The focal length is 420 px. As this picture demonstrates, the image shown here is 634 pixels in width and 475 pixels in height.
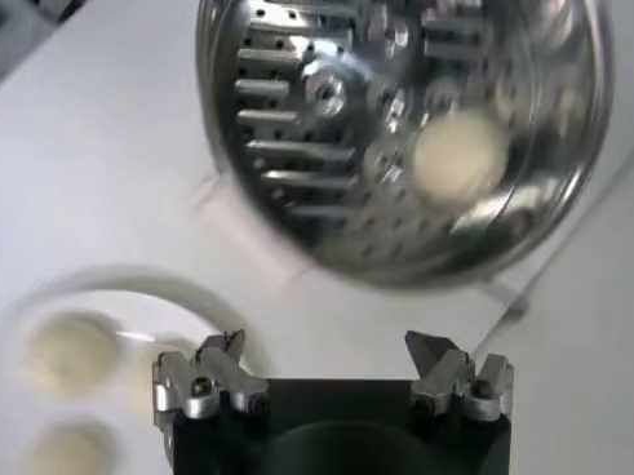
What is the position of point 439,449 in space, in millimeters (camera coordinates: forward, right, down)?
(129, 37, 65)

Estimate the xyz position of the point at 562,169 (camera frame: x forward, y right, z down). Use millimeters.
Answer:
(337, 194, -54)

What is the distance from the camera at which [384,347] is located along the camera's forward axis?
1.692 feet

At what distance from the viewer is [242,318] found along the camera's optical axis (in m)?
0.475

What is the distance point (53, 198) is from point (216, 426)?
0.388 metres

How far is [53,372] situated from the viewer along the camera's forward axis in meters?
0.417

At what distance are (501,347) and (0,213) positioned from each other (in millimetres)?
596

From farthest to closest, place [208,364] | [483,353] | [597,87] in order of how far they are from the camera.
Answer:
[483,353]
[597,87]
[208,364]

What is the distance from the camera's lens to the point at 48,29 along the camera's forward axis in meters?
0.849

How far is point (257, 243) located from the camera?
0.477 m

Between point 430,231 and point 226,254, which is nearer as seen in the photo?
point 430,231

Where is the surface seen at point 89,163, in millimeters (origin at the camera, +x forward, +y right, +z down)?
(433, -237, -77)

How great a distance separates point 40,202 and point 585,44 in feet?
1.674

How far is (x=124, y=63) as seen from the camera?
43.9 cm

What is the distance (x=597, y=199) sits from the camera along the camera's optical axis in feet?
1.883

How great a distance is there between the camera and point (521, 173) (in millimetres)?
369

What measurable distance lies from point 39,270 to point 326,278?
0.305m

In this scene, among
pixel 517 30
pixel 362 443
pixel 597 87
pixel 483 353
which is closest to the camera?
pixel 362 443

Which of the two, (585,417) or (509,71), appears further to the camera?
(585,417)

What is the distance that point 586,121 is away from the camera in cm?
32.5

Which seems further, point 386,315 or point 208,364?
point 386,315

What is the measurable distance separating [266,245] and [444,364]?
330mm

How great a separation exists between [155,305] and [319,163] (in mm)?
233
